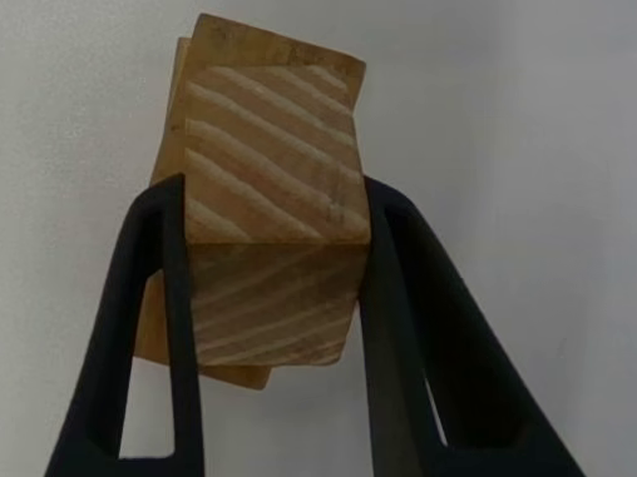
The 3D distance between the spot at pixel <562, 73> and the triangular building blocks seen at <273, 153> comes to 0.094m.
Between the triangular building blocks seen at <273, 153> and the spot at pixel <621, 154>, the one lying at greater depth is the spot at pixel <621, 154>.
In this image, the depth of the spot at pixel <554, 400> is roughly 0.197m.
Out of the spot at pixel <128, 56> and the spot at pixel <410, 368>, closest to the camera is the spot at pixel <410, 368>.
